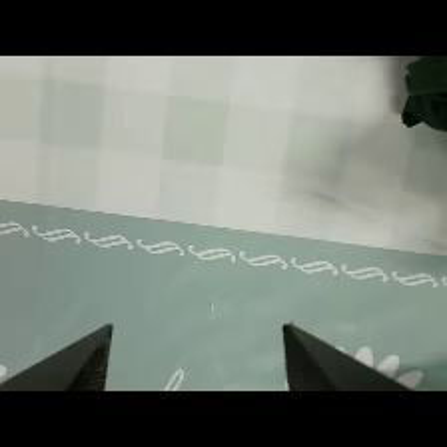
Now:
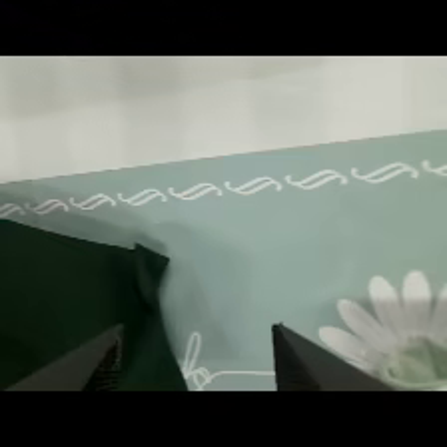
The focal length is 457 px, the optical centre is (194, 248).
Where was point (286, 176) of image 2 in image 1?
[292, 259]
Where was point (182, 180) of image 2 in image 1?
[203, 242]
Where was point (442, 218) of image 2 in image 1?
[394, 313]
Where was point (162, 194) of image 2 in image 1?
[181, 250]
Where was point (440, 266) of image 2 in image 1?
[384, 347]
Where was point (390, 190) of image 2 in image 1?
[365, 286]
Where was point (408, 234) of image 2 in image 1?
[369, 320]
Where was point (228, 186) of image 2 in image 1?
[242, 256]
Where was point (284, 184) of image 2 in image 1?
[289, 265]
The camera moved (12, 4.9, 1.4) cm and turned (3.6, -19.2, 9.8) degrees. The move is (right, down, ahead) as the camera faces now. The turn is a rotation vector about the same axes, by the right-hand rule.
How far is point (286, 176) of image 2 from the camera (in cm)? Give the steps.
In image 1: (292, 259)
Lens distortion: small
With the camera's turn undone = (292, 259) rotated by (-3.6, 19.2, -9.8) degrees = (475, 258)
Disparity in x = 475 - 286 = 189 px
Pixels from centre = 475 - 194 = 281 px
Depth = (focal length × move right - pixels from centre × move ahead) / disparity = (457 × 12 - 281 × 1.4) / 189 = (5484 - 393.4) / 189 = 5090.6 / 189 = 26.9 cm
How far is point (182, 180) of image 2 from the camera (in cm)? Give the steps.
In image 1: (203, 242)
Lens distortion: small
With the camera's turn undone = (203, 242) rotated by (-3.6, 19.2, -9.8) degrees = (364, 256)
Disparity in x = 364 - 182 = 182 px
Pixels from centre = 364 - 194 = 170 px
Depth = (focal length × move right - pixels from centre × move ahead) / disparity = (457 × 12 - 170 × 1.4) / 182 = (5484 - 238) / 182 = 5246 / 182 = 28.8 cm
